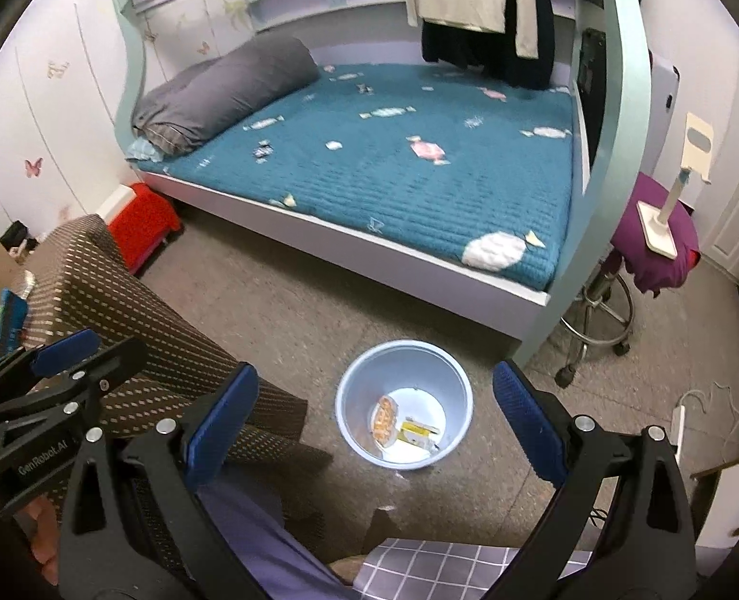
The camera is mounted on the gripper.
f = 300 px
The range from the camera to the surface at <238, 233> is 124.0 centimetres.
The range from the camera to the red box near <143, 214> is 108.3 centimetres.
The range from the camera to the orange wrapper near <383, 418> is 70.4 centimetres.
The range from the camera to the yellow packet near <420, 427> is 67.4 centimetres.
